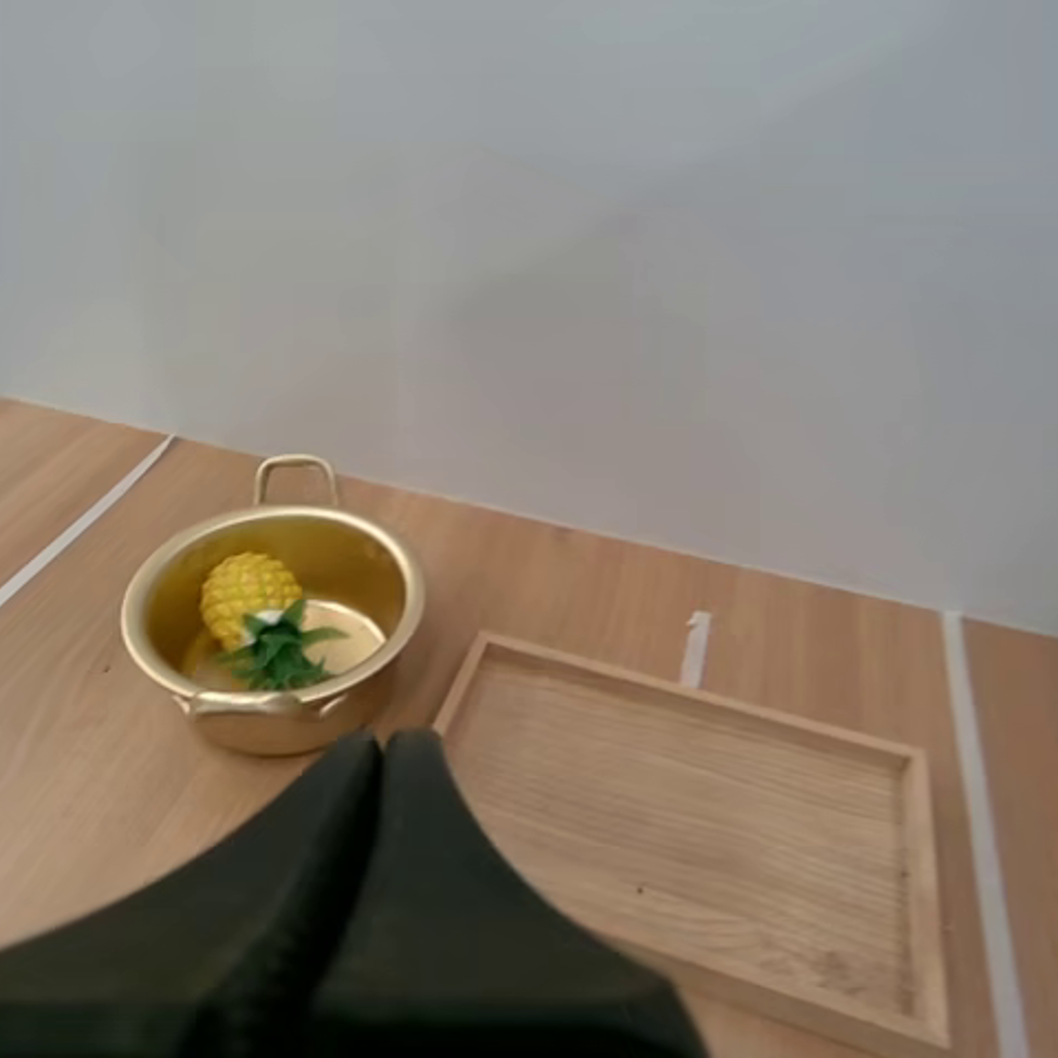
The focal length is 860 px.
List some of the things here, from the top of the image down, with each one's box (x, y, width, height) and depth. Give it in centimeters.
gold metal pot: [121, 456, 304, 300]; 53.9 cm
yellow toy pineapple: [201, 553, 101, 97]; 50.8 cm
wooden tray: [436, 635, 512, 423]; 45.2 cm

